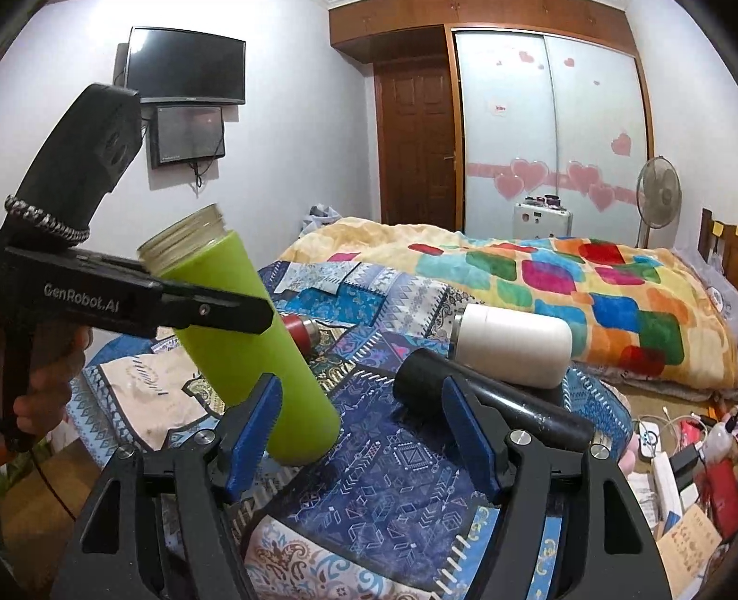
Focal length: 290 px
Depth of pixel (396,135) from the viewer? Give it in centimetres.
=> around 257.9 centimetres
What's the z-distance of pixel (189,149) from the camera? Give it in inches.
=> around 40.6 inches
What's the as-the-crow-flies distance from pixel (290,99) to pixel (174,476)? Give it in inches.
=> around 85.5 inches
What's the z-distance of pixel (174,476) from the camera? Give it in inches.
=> around 2.1 inches
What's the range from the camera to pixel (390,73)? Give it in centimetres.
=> around 229.9 centimetres
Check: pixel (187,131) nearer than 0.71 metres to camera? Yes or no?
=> no
